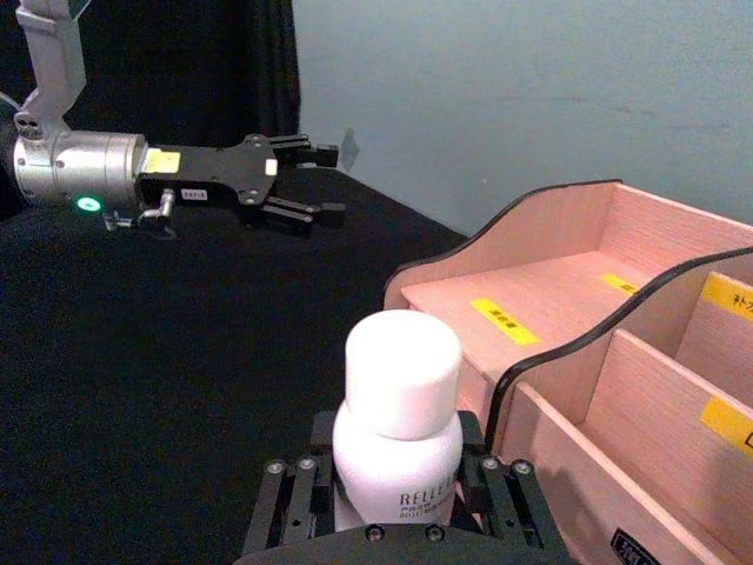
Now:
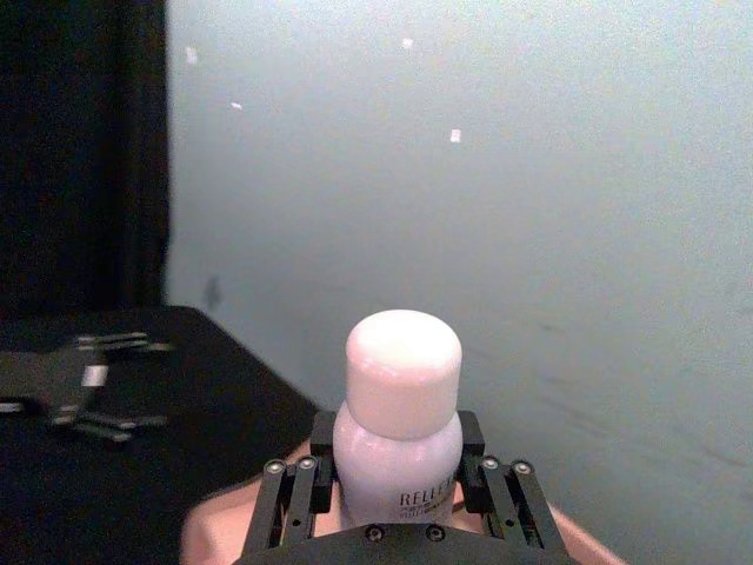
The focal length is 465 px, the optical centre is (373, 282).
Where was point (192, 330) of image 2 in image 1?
[333, 185]
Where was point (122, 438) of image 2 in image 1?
[307, 220]
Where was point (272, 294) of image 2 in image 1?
[416, 131]
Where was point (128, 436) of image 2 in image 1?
[311, 219]
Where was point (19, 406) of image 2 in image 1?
[208, 194]
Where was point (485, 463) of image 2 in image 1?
on the gripper
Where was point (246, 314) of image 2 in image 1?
[387, 161]
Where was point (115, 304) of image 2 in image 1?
hidden
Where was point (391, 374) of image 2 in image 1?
moved
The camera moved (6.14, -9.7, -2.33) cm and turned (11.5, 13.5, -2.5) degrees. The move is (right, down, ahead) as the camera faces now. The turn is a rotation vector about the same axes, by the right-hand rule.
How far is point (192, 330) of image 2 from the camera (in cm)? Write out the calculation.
Same point in image 1: (333, 185)
Lens distortion: small
Corrected for the turn = (333, 185) rotated by (-11.5, -13.5, 2.5) degrees = (222, 274)
Shift in y = 274 − 330 = -56 px
Pixels from centre = 274 − 282 = -8 px
Depth = (focal length × move down − pixels from centre × move ahead) / shift = (465 × (-9.7) − (-8) × (-2.33)) / (-56) = (-4510.5 − 18.64) / (-56) = -4529.14 / (-56) = 80.9 cm
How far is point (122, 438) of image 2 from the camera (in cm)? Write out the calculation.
Same point in image 1: (307, 220)
Lens distortion: small
Corrected for the turn = (307, 220) rotated by (-11.5, -13.5, 2.5) degrees = (191, 308)
Shift in y = 308 − 438 = -130 px
Pixels from centre = 308 − 282 = 26 px
Depth = (focal length × move down − pixels from centre × move ahead) / shift = (465 × (-9.7) − 26 × (-2.33)) / (-130) = (-4510.5 − (-60.58)) / (-130) = -4449.92 / (-130) = 34.2 cm
